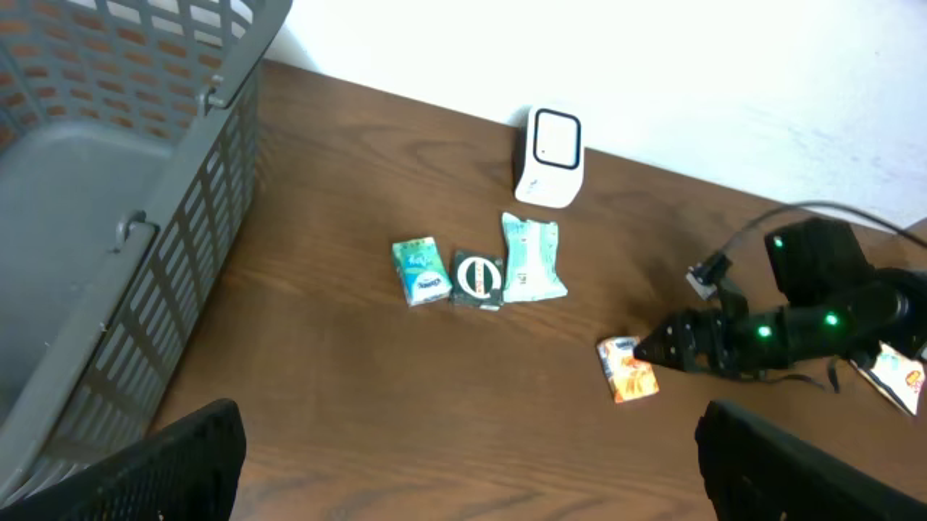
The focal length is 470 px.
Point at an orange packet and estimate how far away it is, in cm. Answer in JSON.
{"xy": [629, 374], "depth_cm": 58.5}
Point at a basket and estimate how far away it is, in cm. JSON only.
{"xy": [131, 77], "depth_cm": 48.1}
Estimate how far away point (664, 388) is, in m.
0.608
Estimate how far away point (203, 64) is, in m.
0.446
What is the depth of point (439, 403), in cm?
51.5
